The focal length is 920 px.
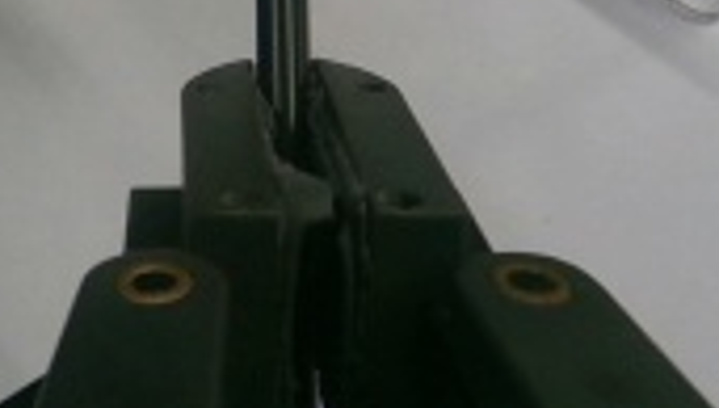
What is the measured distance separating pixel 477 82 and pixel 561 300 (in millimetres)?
191

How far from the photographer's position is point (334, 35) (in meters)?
0.26

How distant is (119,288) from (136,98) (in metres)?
0.18

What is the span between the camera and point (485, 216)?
9.42 inches

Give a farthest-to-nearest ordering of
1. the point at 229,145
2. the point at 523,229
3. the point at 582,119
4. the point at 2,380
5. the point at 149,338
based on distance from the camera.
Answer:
the point at 582,119 → the point at 523,229 → the point at 2,380 → the point at 229,145 → the point at 149,338

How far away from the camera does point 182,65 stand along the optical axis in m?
0.25

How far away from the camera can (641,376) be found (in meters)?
0.07

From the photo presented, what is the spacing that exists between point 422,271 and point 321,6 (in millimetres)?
199

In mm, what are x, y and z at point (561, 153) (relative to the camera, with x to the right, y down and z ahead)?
(52, -14, 253)

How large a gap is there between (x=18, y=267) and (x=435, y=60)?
128mm

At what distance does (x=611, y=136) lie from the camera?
0.26m

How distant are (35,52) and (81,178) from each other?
0.04 metres

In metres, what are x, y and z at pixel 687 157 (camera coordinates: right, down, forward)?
(0.084, -0.013, 0.258)

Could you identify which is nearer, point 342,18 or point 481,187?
point 481,187

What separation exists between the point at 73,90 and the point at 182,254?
7.05 inches

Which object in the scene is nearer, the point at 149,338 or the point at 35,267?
the point at 149,338

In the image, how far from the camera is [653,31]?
28.1 centimetres

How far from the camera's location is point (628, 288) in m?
0.23

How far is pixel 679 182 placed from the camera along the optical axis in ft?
0.83

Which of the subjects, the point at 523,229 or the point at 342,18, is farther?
the point at 342,18

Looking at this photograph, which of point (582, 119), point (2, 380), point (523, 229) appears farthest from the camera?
point (582, 119)

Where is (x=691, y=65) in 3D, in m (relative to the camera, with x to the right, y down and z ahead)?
(0.092, -0.040, 0.275)

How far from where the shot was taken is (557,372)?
0.07 metres
